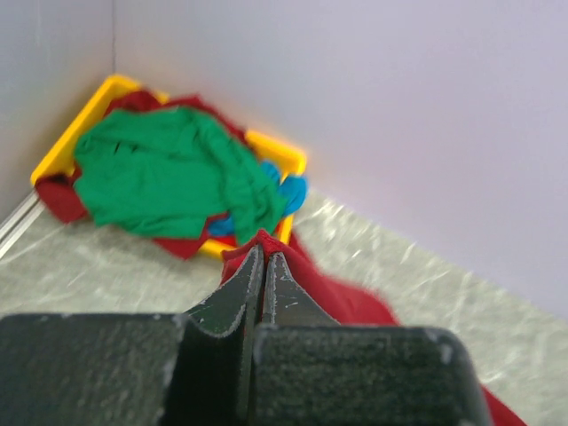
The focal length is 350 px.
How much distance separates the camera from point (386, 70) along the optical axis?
1.599 feet

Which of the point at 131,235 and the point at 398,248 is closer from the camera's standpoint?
the point at 131,235

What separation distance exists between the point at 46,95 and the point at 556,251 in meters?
0.896

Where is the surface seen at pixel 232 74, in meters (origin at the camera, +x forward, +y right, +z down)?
(0.569, -0.082, -0.231)

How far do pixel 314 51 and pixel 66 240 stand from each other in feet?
1.487

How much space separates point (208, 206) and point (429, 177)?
1.259 feet

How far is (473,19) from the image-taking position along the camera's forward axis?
1.343ft

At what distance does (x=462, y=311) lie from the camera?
0.713m

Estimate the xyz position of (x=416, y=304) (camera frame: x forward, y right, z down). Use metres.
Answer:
(0.677, 0.262, 0.175)

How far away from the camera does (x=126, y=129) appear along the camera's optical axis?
21.84 inches

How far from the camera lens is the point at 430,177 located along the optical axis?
60.8 centimetres

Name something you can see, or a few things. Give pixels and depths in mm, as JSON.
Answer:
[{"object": "yellow tray", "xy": [287, 155], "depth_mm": 653}, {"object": "blue t-shirt", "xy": [292, 190], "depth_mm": 601}, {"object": "green t-shirt", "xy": [169, 169], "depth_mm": 532}]

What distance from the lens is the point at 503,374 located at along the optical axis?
2.215ft

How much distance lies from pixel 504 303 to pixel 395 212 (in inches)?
13.40

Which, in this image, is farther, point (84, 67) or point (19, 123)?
point (84, 67)

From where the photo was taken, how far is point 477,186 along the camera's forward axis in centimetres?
59.2

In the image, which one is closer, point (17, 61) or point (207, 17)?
point (17, 61)

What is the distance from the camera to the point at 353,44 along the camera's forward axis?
474 millimetres
